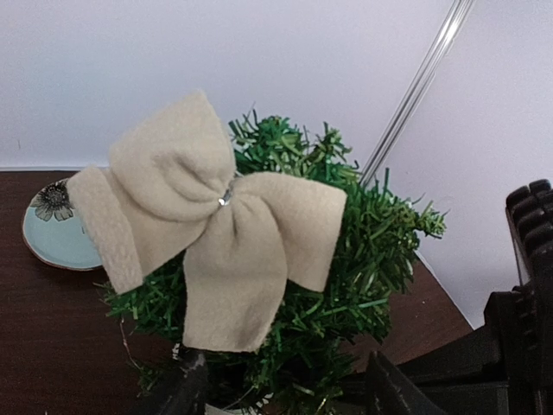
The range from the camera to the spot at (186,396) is 7 centimeters.
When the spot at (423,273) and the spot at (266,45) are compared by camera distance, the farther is the spot at (423,273).
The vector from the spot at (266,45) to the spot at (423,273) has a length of 59 centimeters.
